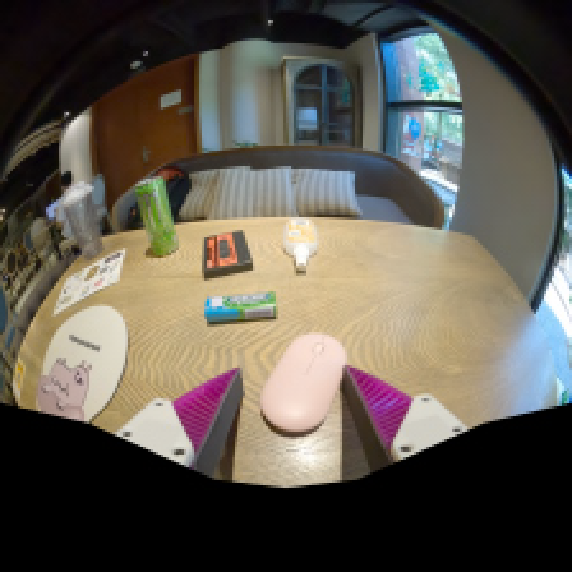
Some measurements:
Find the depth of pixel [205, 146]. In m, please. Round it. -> 2.3 m from the camera.
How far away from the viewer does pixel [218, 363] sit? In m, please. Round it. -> About 0.2 m from the camera.
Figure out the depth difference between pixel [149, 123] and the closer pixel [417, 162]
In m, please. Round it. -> Just about 0.5 m.
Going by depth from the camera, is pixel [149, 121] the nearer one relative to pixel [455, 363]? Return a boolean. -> false
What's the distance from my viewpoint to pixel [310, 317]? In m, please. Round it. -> Roughly 0.3 m.
